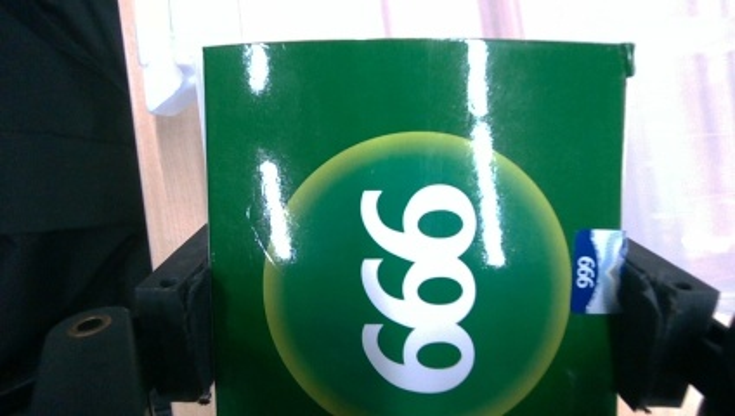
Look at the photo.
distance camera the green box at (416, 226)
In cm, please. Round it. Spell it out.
seven centimetres

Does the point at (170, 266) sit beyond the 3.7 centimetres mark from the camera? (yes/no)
yes

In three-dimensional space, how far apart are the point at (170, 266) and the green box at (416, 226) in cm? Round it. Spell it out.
five centimetres

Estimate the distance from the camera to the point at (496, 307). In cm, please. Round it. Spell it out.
seven centimetres

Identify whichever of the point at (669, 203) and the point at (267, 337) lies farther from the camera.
the point at (669, 203)

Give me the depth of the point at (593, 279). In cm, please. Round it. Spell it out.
seven centimetres

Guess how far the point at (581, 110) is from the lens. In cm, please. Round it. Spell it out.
seven centimetres

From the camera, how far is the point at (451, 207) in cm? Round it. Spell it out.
seven centimetres

